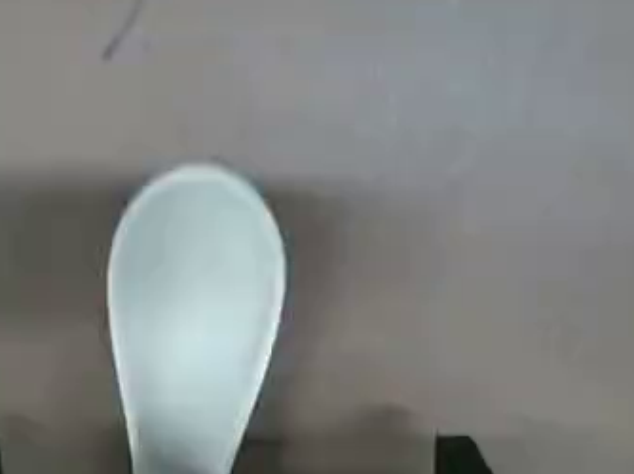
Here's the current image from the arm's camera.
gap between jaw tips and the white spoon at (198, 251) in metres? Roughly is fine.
0.04
